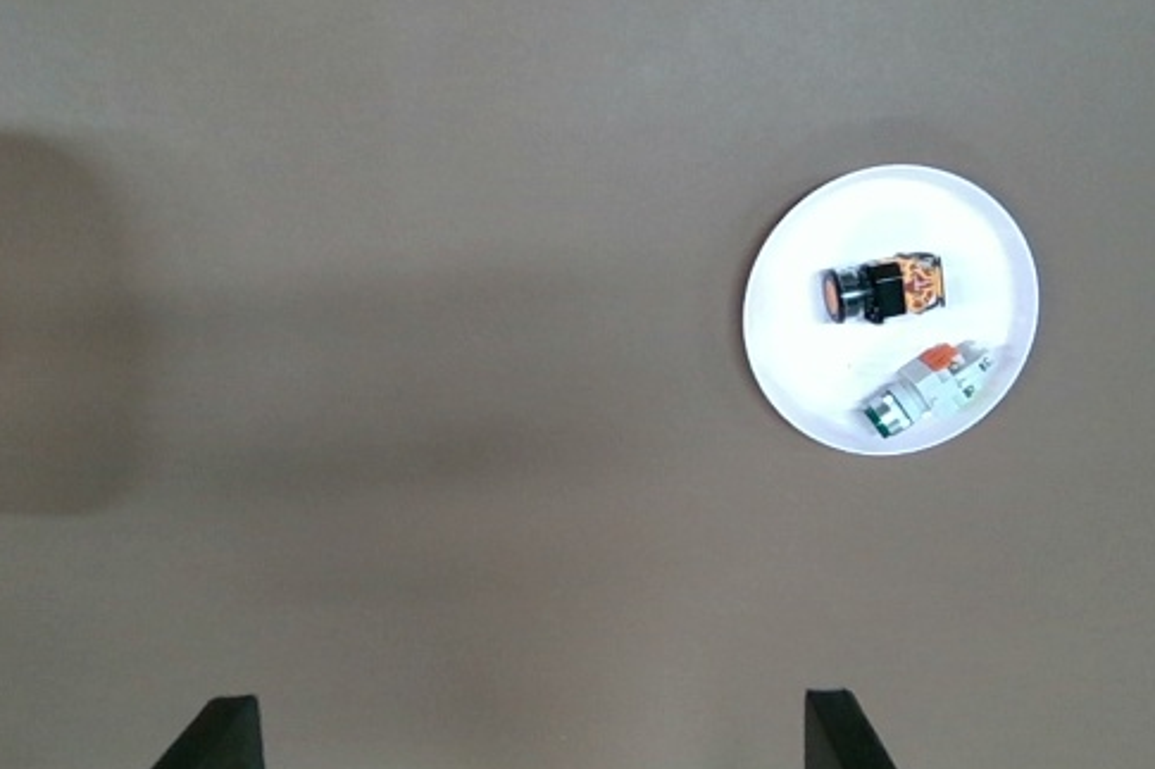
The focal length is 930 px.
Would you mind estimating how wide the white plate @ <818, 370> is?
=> approximately 7.2 inches
